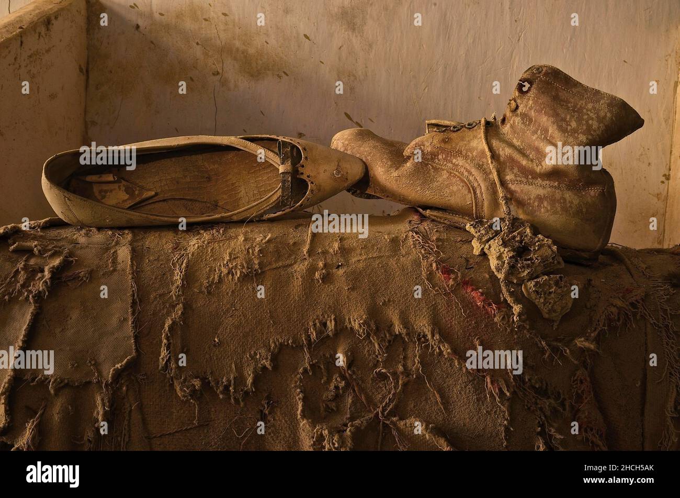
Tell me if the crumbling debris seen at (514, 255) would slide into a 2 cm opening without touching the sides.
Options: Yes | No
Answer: No
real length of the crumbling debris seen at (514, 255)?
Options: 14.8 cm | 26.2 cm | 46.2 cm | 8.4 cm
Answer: 8.4 cm
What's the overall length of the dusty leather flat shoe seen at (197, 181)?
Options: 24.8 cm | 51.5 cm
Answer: 24.8 cm
